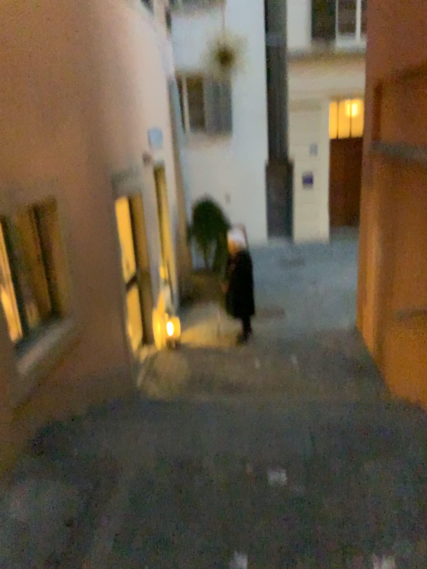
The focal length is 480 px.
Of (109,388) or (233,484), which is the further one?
(109,388)

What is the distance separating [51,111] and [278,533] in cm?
300

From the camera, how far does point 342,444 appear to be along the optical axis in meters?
2.77

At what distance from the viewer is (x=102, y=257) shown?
4.47 metres

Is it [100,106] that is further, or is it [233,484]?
[100,106]

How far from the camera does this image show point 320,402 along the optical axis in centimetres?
338

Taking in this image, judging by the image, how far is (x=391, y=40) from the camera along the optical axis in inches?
165

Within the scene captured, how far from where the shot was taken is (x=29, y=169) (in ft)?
9.91

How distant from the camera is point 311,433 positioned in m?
2.92

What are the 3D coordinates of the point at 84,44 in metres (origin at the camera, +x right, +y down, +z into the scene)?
(-1.11, -2.03, 4.14)

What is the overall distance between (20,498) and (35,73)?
2586 mm

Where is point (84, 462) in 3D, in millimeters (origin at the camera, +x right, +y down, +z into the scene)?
(-737, 1061, 2746)

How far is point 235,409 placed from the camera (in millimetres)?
3361

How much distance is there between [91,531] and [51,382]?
1.23m

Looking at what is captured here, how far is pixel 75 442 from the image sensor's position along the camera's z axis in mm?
2943

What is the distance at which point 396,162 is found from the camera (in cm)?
455

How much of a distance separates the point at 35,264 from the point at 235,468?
6.48 ft

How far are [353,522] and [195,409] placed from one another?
1.44 meters

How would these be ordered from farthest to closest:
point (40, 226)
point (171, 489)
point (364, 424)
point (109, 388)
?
point (109, 388), point (40, 226), point (364, 424), point (171, 489)

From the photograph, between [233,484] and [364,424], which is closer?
[233,484]

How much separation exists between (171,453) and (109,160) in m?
3.05

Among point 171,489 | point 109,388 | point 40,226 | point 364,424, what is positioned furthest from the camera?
point 109,388

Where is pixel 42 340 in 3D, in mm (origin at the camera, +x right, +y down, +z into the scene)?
(-1134, 412, 3174)
